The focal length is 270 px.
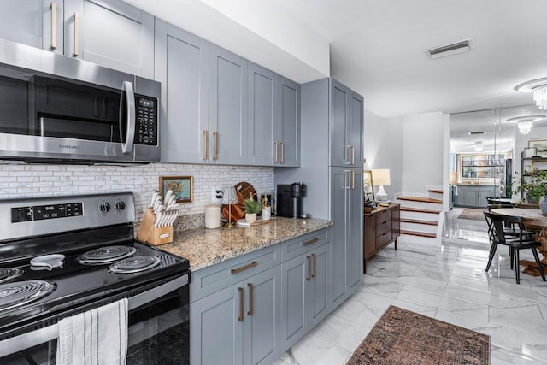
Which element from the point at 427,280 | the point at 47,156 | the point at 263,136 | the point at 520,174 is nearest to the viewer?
the point at 47,156

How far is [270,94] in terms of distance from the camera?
7.68ft

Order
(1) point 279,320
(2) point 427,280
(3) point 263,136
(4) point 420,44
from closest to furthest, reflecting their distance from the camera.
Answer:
(1) point 279,320
(3) point 263,136
(4) point 420,44
(2) point 427,280

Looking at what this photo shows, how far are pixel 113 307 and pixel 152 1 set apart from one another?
1.49 m

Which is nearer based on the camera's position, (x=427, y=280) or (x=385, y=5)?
(x=385, y=5)

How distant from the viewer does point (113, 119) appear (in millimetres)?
1354

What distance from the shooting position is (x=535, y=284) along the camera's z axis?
348cm

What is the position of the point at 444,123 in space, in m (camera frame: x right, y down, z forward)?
(3.52, -1.22, 5.61)

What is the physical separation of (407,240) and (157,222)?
5363 mm

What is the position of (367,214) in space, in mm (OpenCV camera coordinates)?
(1273, 442, 3699)

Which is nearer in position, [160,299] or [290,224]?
[160,299]

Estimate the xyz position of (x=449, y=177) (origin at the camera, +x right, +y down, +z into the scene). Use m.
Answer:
(3.59, -0.10, 5.53)

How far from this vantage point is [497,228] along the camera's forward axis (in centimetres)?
367

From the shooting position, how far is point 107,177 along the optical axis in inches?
65.1

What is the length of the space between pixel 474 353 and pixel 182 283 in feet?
7.71

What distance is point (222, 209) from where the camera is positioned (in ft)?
7.64

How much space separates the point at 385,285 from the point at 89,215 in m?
3.27

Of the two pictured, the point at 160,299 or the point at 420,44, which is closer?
the point at 160,299

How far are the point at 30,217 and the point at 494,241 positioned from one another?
16.8ft

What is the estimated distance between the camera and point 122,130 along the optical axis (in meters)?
1.38

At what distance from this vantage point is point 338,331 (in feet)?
7.95

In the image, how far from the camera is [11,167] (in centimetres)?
133

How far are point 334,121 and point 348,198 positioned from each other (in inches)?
31.5
